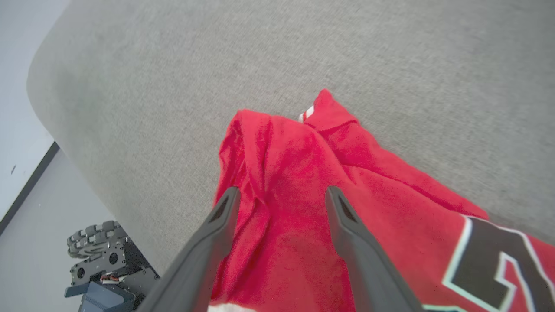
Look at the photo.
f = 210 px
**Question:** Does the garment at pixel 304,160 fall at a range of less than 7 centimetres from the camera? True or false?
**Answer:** False

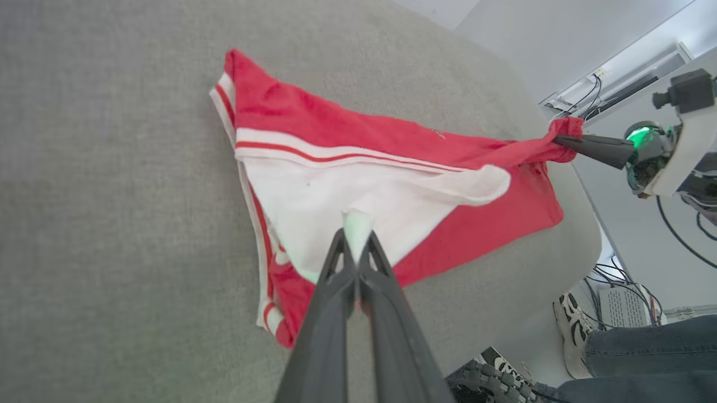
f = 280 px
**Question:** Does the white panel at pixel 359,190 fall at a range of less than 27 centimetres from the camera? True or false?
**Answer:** True

